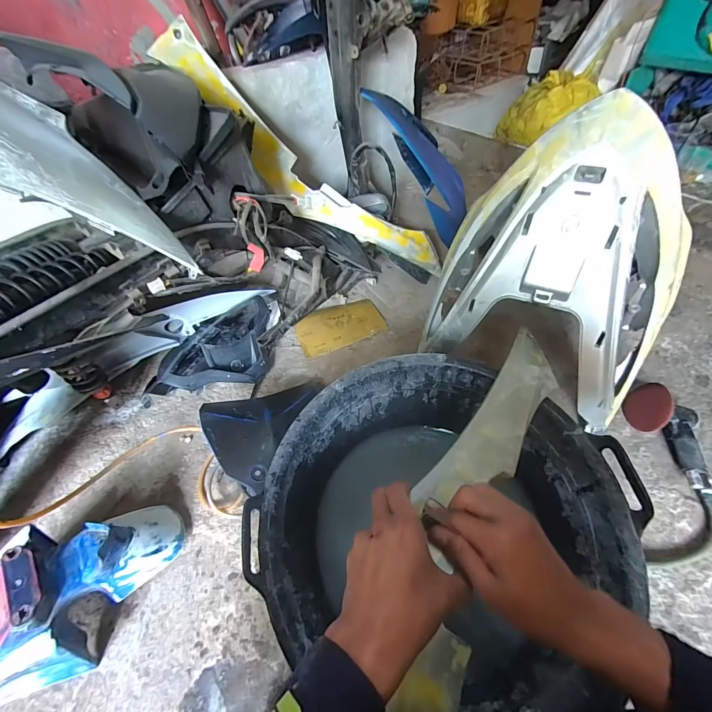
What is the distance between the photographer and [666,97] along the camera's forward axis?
1.05m

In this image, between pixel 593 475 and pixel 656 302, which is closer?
pixel 593 475

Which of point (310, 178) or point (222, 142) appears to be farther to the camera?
point (310, 178)

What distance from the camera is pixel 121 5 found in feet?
3.62

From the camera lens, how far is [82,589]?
1.620 feet

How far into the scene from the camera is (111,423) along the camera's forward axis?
2.594 feet

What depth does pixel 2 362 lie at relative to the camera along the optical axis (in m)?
0.42

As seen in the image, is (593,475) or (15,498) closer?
(593,475)

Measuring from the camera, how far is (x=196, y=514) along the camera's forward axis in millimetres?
653

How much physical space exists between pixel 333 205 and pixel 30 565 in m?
0.86

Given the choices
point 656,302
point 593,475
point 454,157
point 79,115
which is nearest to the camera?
point 593,475

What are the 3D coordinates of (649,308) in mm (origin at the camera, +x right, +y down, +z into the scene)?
(467, -76, 549)

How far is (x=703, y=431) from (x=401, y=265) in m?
0.73

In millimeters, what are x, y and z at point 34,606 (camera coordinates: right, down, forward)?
(-418, 326, 448)

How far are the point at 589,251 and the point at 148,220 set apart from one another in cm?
62.4

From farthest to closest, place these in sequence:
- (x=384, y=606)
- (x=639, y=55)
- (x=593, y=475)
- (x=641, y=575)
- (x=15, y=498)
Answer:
(x=639, y=55), (x=15, y=498), (x=593, y=475), (x=641, y=575), (x=384, y=606)

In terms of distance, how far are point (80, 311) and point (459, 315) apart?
0.59 m

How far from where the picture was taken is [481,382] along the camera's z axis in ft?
1.81

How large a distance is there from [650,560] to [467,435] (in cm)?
44.9

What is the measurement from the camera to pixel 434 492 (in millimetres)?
350

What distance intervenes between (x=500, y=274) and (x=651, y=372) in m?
0.48

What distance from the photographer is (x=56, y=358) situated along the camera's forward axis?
464mm

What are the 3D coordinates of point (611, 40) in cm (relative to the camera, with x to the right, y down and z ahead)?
(78.0, -96.0, 105.0)
